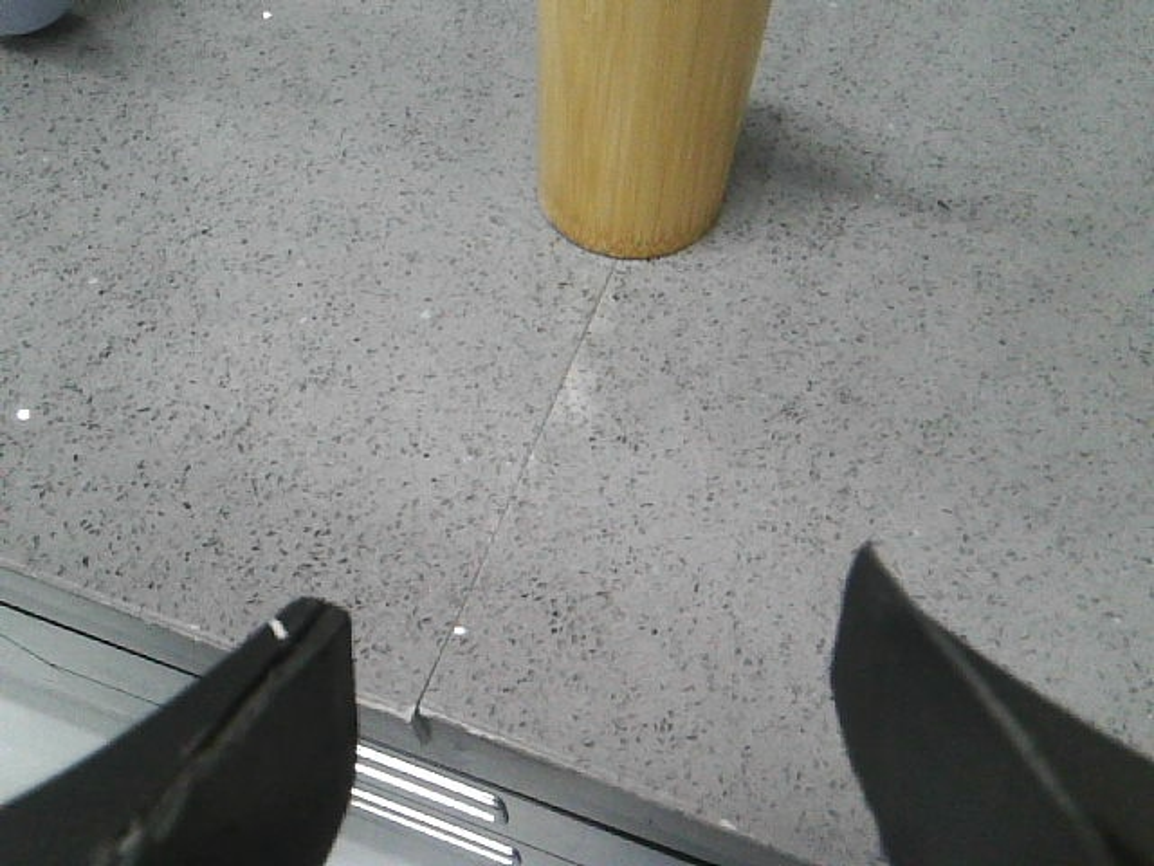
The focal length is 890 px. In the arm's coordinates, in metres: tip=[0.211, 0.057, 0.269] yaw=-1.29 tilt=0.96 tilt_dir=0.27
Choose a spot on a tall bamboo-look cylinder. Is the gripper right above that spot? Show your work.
Tall bamboo-look cylinder: at (642, 82)
Going straight down, the gripper lands at: (593, 854)
Gap right in the picture ~ 0.022 m
Gap up in the picture ~ 0.216 m
Picture right, in the arm's axes = (cos(yaw), sin(yaw)) = (cos(-1.29), sin(-1.29)) = (0.277, -0.961)
Picture up, in the arm's axes = (-sin(yaw), cos(yaw)) = (0.961, 0.277)
Move = gap right * picture right + gap up * picture up = 0.022 * (0.277, -0.961) + 0.216 * (0.961, 0.277) = (0.214, 0.039) m
Goal = tip + move = (0.211, 0.057) + (0.214, 0.039) = (0.425, 0.096) m
Length of the move = sqrt(0.214**2 + 0.039**2) = 0.218 m
Lined up (within 0.02 m)? 0.218 >= 0.02, so no
